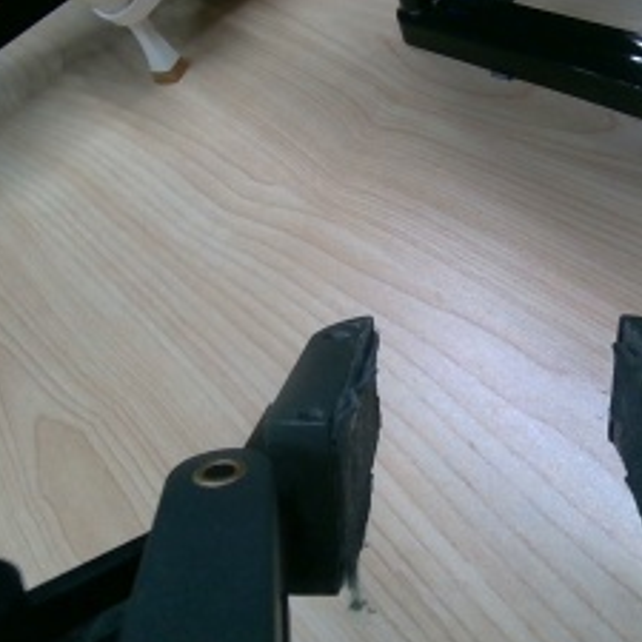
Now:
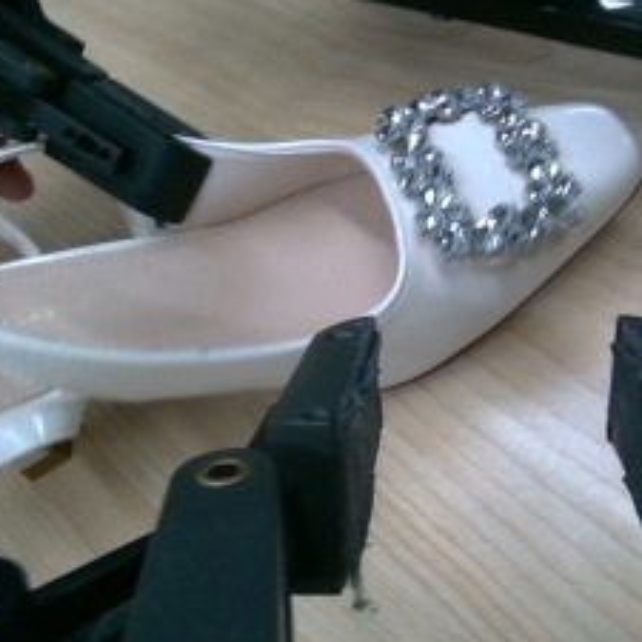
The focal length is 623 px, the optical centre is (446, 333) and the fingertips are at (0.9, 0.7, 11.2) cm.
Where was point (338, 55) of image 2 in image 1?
[394, 107]
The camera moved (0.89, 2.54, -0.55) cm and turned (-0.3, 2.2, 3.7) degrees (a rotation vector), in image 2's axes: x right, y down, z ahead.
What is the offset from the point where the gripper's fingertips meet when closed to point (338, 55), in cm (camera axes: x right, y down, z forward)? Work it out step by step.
Match in image 1: (394, 107)
Lens distortion: small
With the camera's turn undone = (394, 107) rotated by (0.3, -2.2, -3.7) degrees = (355, 107)
Parallax in y = 107 − 55 = 52 px
Pixels from centre = 107 − 333 = -226 px
Depth = (focal length × move down − pixels from centre × move ahead) ÷ parallax = (623 × 2.54 − (-226) × (-0.55)) ÷ 52 = (1582.42 − 124.3) ÷ 52 = 1458.12 ÷ 52 = 28.0 cm
Right of the camera = (x − centre x) × depth ÷ focal length = (338 − 446) × 28.0 ÷ 623 = -4.9 cm
Down from the camera = (y − centre y) × depth ÷ focal length = (55 − 333) × 28.0 ÷ 623 = -12.5 cm
Offset = (right, down, depth) − fingertips = (-4.9, -12.5, 28.0) − (0.9, 0.7, 11.2) = (-5.8, -13.2, 16.8) cm
Would the fingertips close on that exact spot? no
